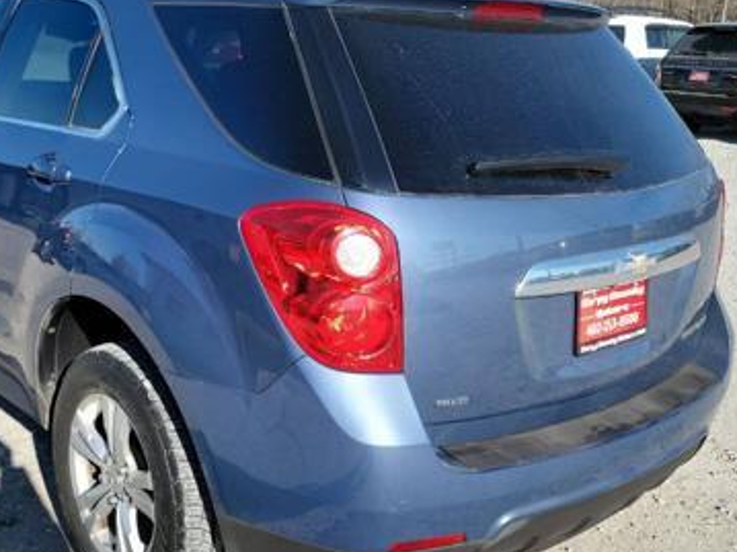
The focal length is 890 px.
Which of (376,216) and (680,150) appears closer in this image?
(376,216)

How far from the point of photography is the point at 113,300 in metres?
2.33

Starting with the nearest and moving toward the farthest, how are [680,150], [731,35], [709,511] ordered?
[680,150] → [709,511] → [731,35]

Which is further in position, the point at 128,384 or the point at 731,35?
the point at 731,35

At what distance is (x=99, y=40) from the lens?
2.67 m

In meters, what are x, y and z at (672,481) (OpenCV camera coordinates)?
(1.14, 0.78, 3.47)

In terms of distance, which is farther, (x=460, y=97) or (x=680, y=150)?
(x=680, y=150)

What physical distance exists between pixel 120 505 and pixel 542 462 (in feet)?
3.92

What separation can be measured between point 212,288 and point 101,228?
50cm

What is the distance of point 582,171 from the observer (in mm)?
2333

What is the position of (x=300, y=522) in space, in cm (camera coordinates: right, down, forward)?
(-16, 56, 203)

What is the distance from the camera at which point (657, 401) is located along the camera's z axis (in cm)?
250

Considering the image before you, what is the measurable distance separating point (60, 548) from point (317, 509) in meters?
1.26

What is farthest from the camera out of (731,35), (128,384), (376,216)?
(731,35)

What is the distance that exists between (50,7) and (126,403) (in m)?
1.49

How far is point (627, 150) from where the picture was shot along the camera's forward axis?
253 centimetres

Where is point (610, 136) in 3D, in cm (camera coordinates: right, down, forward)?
(67, -39, 253)

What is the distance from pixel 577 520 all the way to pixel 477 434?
410 mm

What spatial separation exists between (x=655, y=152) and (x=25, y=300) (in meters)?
1.97

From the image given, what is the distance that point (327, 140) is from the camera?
2022 mm

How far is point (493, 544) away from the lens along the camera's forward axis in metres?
2.12

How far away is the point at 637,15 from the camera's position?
15340 millimetres

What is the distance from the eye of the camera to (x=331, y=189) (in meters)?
1.96
